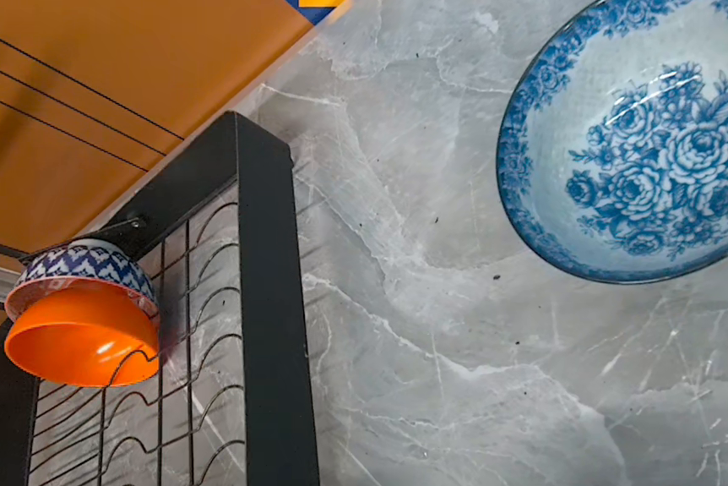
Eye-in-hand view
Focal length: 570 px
Answer down or up: on screen, which way is the orange bowl at pixel (51, 348) from the patterned bowl at pixel (78, 260)?
down

Keeping the camera still, which direction would the patterned bowl at pixel (78, 260) have to move to be centred left-to-right in the image? Answer left or right.
right

Toward which side of the frame must the white-blue floral bowl at pixel (670, 116) be moved to get to the patterned bowl at pixel (78, 260)? Say left or right.
left

